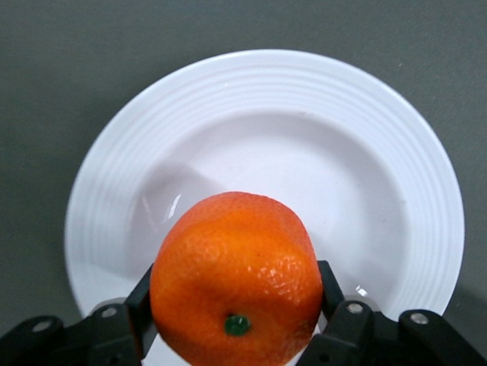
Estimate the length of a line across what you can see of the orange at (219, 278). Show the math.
Real size ≈ 6.1 cm
Edge pixels: (151, 278), (320, 278)
Size in pixels = 320 - 151 = 169 px
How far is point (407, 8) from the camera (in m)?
0.19
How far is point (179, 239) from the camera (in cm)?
11.6
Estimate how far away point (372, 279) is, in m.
0.20
